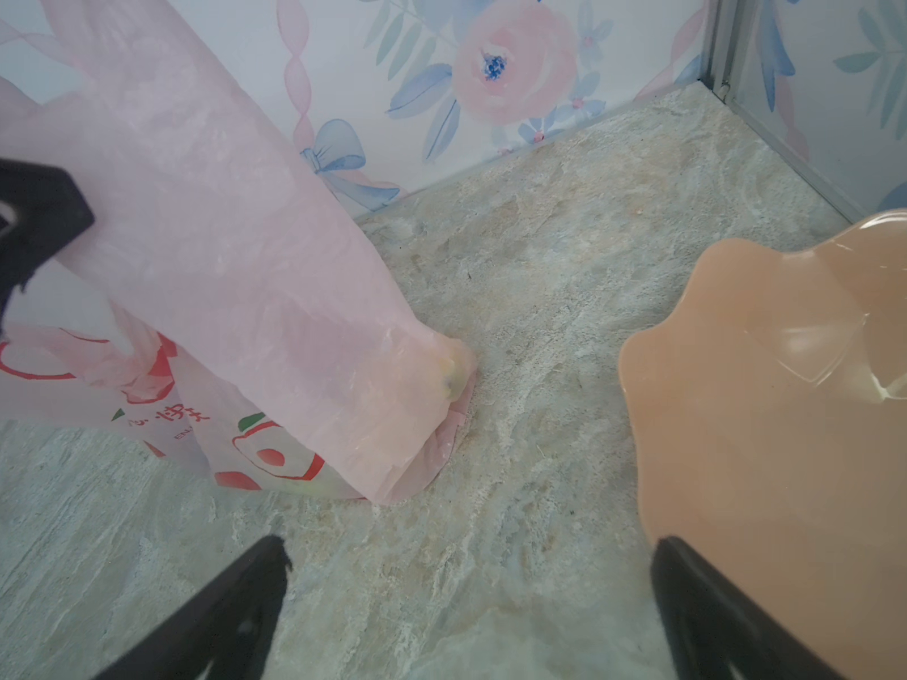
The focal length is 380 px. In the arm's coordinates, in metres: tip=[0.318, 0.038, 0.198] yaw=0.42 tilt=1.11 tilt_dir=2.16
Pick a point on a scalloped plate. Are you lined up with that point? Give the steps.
Scalloped plate: pixel (809, 471)
Going straight down, the gripper lands at: (561, 599)
Offset right in the image ≈ 0.159 m
Offset up in the image ≈ 0.058 m
Image right, in the arm's axes = (cos(yaw), sin(yaw)) = (cos(0.42), sin(0.42)) = (0.913, 0.408)
Image up, in the arm's axes = (-sin(yaw), cos(yaw)) = (-0.408, 0.913)
Move = offset right × image right + offset up × image up = 0.159 × (0.913, 0.408) + 0.058 × (-0.408, 0.913) = (0.122, 0.118) m
New position = tip + move = (0.318, 0.038) + (0.122, 0.118) = (0.440, 0.156) m
Length of the move = √(0.122² + 0.118²) = 0.170 m
Lined up (within 0.02 m)? 0.170 ≥ 0.02, so no
